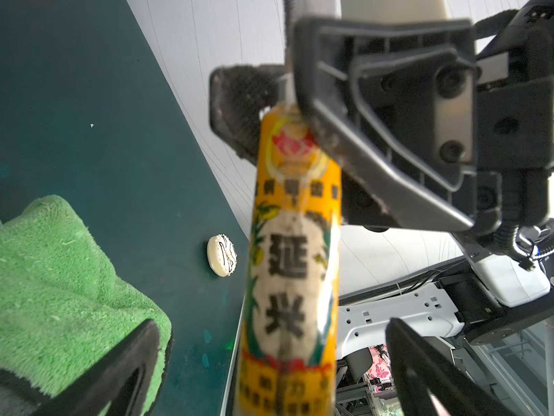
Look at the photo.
sideways move needed to align with the light-green rag in cm? Round it. Just the number. Count left as positive. 12
Measure how far the yellow-orange label is from the gripper's fingertips. Report lengths in cm. Round it. Just the number. 4
